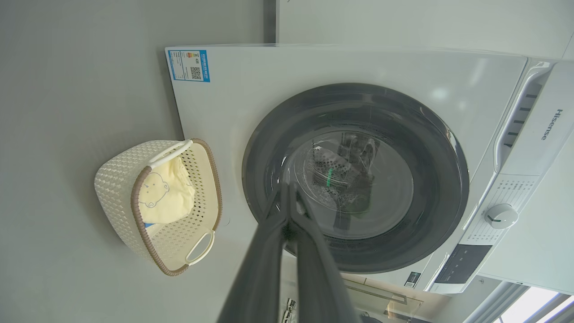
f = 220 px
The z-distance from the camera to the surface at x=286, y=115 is 0.438 metres.
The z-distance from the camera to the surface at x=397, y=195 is 0.480 metres.
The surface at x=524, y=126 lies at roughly 0.355 metres from the camera.
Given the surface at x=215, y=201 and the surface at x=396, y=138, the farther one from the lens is the surface at x=215, y=201.
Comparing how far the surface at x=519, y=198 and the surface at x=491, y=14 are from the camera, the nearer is the surface at x=519, y=198.
